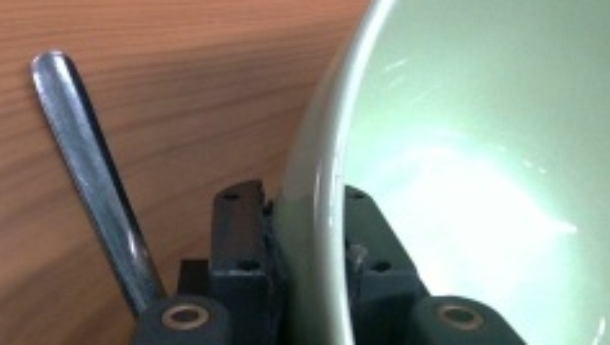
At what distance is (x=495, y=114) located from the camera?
0.488 feet

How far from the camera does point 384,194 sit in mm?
136

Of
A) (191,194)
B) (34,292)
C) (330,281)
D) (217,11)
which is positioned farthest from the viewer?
(217,11)

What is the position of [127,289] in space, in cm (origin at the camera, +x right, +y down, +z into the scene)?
(-3.7, 2.4, 11.2)

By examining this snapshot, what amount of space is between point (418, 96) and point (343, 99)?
0.06 meters

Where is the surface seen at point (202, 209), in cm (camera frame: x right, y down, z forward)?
(-2.4, 0.9, 12.6)

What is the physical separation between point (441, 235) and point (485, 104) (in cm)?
3.4

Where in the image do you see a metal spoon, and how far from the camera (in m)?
(91, 178), 0.117 m

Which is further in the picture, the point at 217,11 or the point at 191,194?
the point at 217,11

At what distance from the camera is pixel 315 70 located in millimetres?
156

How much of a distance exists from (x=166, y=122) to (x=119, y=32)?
26mm

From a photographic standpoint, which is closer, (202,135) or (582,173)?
(202,135)

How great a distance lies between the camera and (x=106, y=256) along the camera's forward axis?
4.45 inches

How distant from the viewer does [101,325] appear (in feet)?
0.35

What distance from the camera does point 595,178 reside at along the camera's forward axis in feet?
0.51

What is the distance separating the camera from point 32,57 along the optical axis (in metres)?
0.12

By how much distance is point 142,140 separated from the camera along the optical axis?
126 millimetres

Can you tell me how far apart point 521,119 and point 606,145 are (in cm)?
2.2
